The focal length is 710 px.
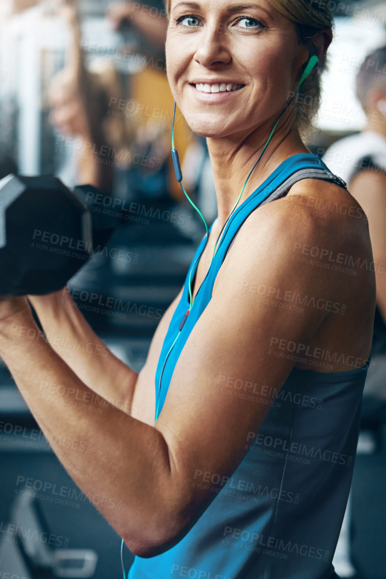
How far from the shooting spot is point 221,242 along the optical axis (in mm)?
917

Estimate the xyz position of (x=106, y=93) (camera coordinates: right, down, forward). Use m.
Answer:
(-0.49, -1.10, 3.95)

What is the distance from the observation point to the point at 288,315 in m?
0.78

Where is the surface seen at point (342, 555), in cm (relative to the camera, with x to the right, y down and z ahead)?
(47, 83, 226)

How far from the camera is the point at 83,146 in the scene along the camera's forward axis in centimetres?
338

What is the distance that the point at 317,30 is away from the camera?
0.98 m

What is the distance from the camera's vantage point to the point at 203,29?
3.09ft

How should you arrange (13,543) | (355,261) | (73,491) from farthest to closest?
(73,491) → (13,543) → (355,261)

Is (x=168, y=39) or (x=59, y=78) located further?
(x=59, y=78)

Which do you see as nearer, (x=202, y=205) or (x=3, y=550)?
(x=3, y=550)

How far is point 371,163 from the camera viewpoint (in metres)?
2.18

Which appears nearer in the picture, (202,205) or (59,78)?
(59,78)

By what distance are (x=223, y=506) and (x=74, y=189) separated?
1.71 ft

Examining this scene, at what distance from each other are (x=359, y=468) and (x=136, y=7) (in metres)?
2.24

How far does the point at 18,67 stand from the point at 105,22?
4.56 meters

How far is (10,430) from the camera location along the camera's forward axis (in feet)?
8.74

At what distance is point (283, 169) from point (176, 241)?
866 cm

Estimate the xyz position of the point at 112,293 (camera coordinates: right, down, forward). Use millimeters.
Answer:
(-621, 32, 5535)

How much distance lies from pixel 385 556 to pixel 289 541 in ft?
6.20

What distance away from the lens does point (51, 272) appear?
2.16 feet

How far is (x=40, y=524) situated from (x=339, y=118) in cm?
210

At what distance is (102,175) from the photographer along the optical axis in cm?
346

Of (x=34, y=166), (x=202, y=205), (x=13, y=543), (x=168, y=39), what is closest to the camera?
(x=168, y=39)
